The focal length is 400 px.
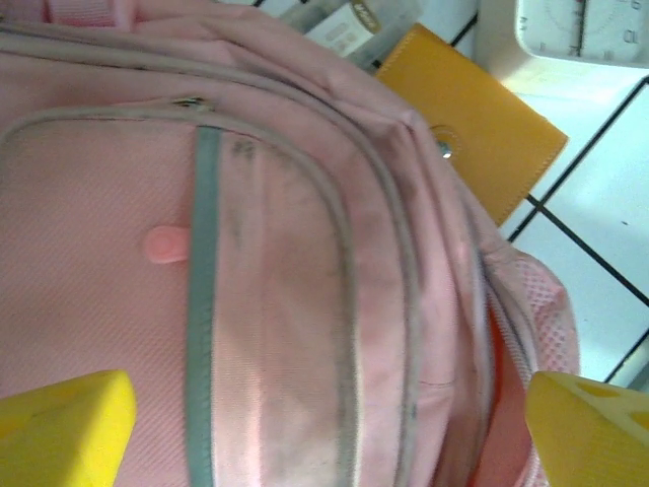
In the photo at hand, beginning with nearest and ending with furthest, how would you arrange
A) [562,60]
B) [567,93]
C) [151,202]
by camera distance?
[151,202] < [562,60] < [567,93]

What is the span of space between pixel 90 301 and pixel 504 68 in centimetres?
22.4

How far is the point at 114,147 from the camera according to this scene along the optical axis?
144mm

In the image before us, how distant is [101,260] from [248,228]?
2.19 inches

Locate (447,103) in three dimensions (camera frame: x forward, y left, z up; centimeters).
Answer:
(21.1, -6.6, 7.5)

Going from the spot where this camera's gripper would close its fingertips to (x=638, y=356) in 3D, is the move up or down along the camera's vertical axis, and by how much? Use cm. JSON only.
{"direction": "down", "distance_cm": 3.1}

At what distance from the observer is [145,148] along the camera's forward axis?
0.144 meters

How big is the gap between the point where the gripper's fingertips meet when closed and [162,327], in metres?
0.077

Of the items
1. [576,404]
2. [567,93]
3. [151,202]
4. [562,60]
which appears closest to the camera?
[576,404]

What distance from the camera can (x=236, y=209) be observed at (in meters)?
0.142

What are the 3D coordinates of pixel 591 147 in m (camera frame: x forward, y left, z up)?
(0.232, -0.157, 0.057)

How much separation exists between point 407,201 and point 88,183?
11.8 centimetres

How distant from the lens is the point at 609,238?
234mm

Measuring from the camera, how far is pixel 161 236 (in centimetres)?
14.2

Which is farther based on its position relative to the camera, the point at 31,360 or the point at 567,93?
the point at 567,93

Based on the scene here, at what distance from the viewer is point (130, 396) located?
3.64 inches

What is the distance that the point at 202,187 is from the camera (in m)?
0.142

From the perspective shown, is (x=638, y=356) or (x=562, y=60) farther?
(x=638, y=356)

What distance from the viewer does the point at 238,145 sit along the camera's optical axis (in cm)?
14.3

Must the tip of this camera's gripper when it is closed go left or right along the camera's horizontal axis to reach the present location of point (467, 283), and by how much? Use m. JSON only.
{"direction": "right", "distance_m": 0.057}

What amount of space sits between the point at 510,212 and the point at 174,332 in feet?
0.581

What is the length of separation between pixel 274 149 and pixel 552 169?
0.574ft

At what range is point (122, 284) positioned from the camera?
0.478 ft

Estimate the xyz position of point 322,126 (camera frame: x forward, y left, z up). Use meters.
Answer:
(0.153, 0.000, 0.046)

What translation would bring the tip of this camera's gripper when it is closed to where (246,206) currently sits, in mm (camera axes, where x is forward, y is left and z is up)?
(49, 28, 48)

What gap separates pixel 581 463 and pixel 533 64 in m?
0.191

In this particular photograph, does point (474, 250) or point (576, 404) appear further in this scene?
point (474, 250)
